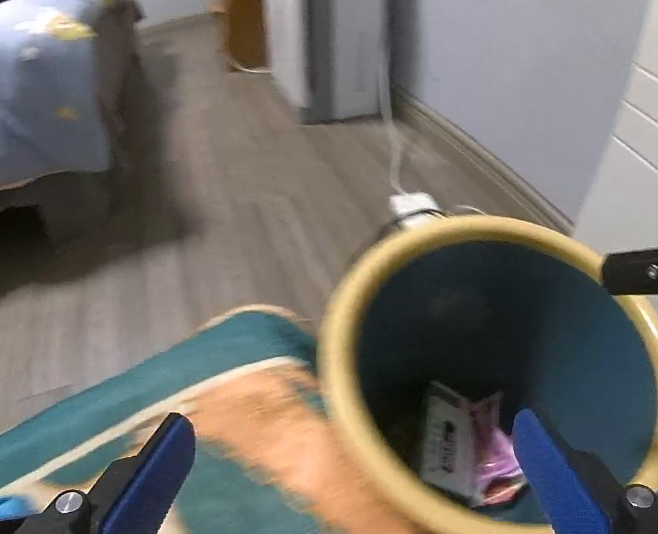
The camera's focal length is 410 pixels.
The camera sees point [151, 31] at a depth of 256.9cm.
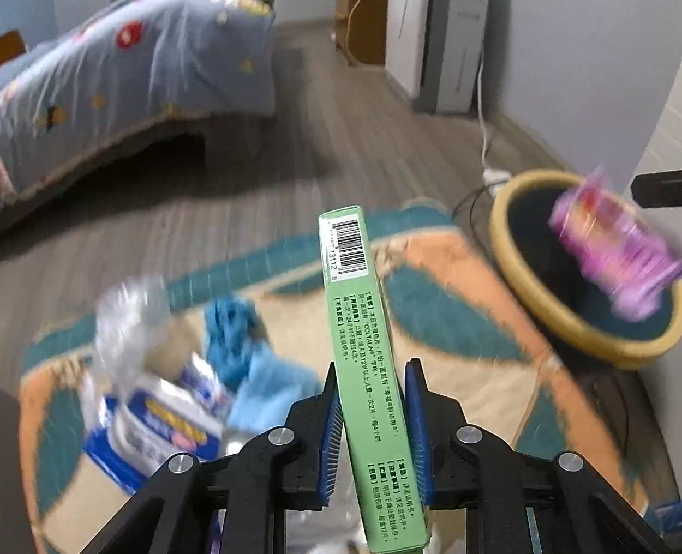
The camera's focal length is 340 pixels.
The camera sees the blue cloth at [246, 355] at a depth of 21.9cm.
